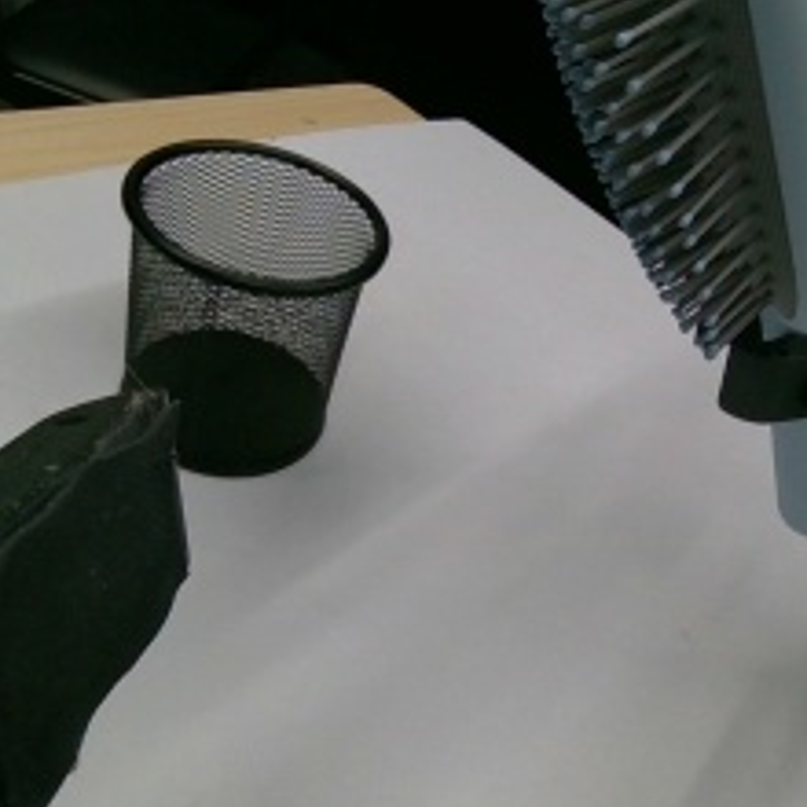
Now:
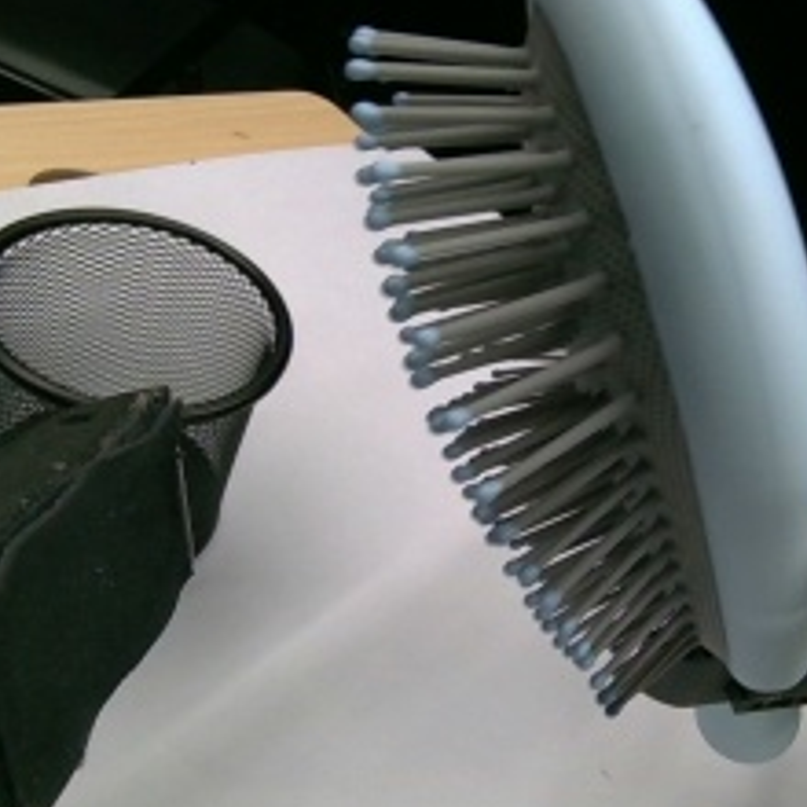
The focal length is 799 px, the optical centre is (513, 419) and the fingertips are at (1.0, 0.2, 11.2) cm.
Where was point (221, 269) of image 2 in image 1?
[323, 188]
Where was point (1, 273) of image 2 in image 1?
[146, 192]
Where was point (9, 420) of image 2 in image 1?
[166, 302]
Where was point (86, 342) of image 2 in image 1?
[218, 243]
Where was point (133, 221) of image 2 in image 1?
[247, 151]
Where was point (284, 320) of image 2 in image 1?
[380, 225]
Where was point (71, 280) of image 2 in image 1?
[200, 197]
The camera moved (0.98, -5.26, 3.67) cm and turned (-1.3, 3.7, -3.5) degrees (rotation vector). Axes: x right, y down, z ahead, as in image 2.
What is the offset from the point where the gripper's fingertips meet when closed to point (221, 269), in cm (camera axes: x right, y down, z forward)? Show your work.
Same point in image 1: (323, 188)
Lens distortion: small
With the camera's turn undone = (323, 188) rotated by (1.3, -3.7, 3.5) degrees = (282, 151)
Parallax in y = 151 - 269 = -118 px
Pixels from centre = 151 - 419 = -268 px
Depth = (focal length * move down - pixels from centre * move ahead) / parallax = (799 * (-5.26) - (-268) * 3.67) / (-118) = (-4202.74 - (-983.56)) / (-118) = -3219.18 / (-118) = 27.3 cm
Right of the camera = (x - centre x) * depth / focal length = (221 - 513) * 27.3 / 799 = -10.0 cm
Down from the camera = (y - centre y) * depth / focal length = (269 - 419) * 27.3 / 799 = -5.1 cm
From the fingertips = (right, down, depth) - fingertips = (-10.0, -5.1, 27.3) - (1.0, 0.2, 11.2) = (-11.0, -5.3, 16.1) cm
Between the fingers? no
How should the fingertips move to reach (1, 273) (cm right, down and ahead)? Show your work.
Same point in image 1: (146, 192)
Lens distortion: small
With the camera's turn undone = (146, 192) rotated by (1.3, -3.7, 3.5) degrees = (95, 140)
Parallax in y = 140 - 273 = -133 px
Pixels from centre = 140 - 419 = -279 px
Depth = (focal length * move down - pixels from centre * move ahead) / parallax = (799 * (-5.26) - (-279) * 3.67) / (-133) = (-4202.74 - (-1023.93)) / (-133) = -3178.81 / (-133) = 23.9 cm
Right of the camera: about -15.5 cm
Down from the camera: about -4.4 cm
From the fingertips = (right, down, depth) - fingertips = (-15.5, -4.4, 23.9) - (1.0, 0.2, 11.2) = (-16.5, -4.6, 12.7) cm
Between the fingers? no
